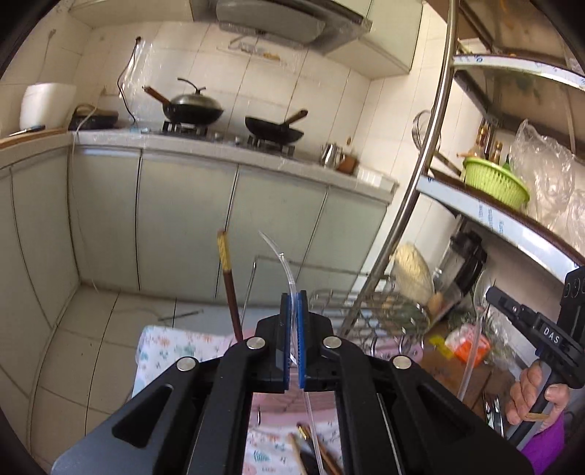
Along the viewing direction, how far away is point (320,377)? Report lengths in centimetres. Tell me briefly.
The distance between the lens and point (320,377) is 6.7 centimetres.
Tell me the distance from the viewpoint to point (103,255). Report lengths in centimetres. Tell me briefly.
The distance between the lens and point (103,255) is 75.9 centimetres.
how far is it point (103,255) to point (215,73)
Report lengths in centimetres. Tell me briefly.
Taking depth into account, point (103,255) and point (215,73) are 115.3 centimetres apart.
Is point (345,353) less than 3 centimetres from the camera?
Nope
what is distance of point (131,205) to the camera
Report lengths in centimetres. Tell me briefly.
Point (131,205) sits 72.1 centimetres from the camera.
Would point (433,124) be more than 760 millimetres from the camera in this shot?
Nope
